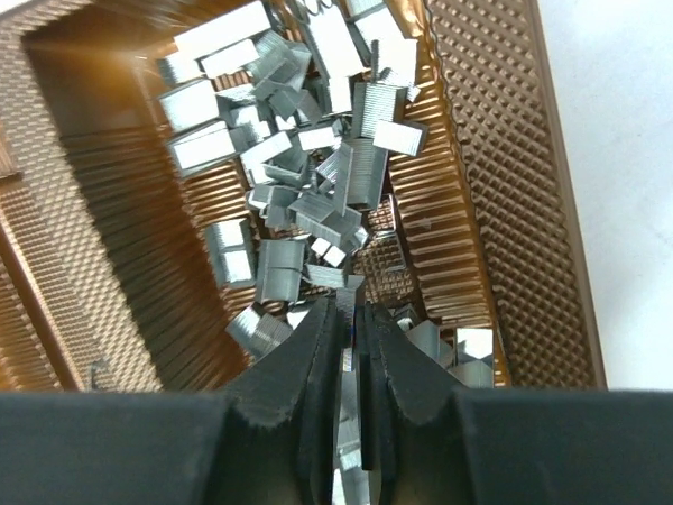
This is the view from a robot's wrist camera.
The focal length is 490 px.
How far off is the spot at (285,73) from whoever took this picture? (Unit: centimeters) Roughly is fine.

14

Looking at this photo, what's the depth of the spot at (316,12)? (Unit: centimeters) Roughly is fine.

14

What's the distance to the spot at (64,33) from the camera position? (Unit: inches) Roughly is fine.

5

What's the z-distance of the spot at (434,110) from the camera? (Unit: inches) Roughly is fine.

6

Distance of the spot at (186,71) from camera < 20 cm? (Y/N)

Y

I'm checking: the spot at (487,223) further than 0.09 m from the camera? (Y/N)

Y

